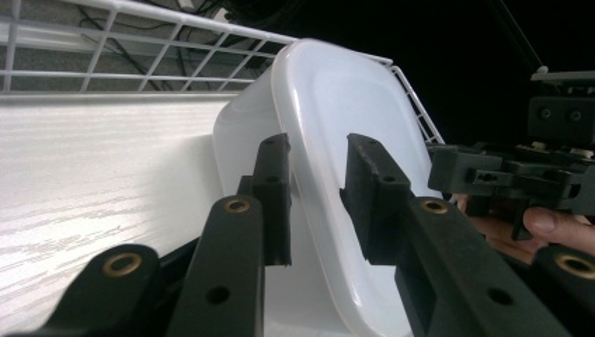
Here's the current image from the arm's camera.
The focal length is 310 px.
**Question:** Estimate how far from the lens the point at 546,259 is. (in cm)
**Answer:** Estimated at 6.2 cm.

**Question:** Check whether the point at 38,263 lies at a greater depth than the point at 279,230.
**Answer:** Yes.

**Question:** How far do you reckon the point at 306,183 is from the point at 546,259? (in cm)
**Answer:** Roughly 11.2 cm.

**Question:** So how far away from us is the point at 216,287 in this picture? (in cm)
**Answer:** It's 5.2 cm away.

**Question:** distance from camera to the point at 199,298? (in cm)
**Answer:** It's 5.0 cm away.

